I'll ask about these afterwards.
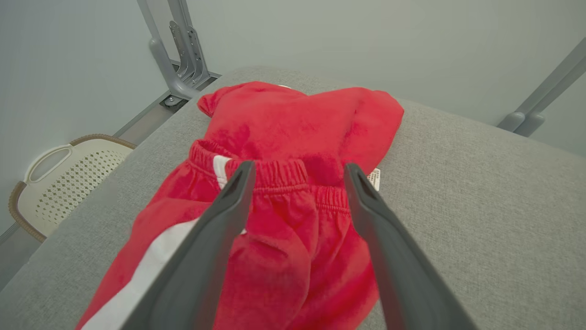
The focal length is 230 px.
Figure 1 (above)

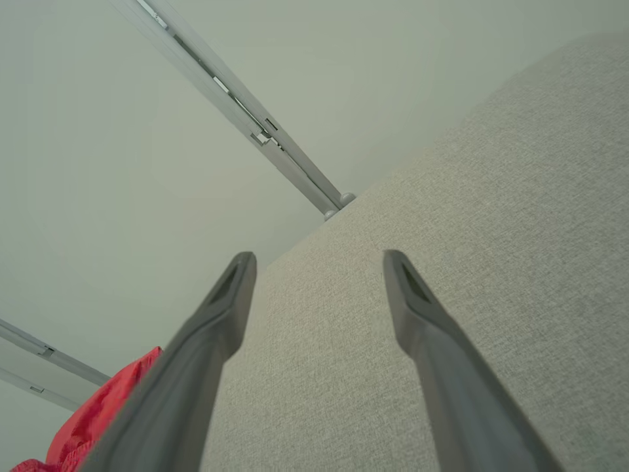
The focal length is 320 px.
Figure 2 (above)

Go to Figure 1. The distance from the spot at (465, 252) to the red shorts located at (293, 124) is 18 cm.
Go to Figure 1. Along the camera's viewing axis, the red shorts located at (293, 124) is 17 cm out.
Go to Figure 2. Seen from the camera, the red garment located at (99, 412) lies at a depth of 47 cm.
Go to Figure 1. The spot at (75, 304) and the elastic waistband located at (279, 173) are 20 cm apart.
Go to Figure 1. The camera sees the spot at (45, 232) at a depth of 42 cm.
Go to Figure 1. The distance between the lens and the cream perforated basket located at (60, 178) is 49 cm.
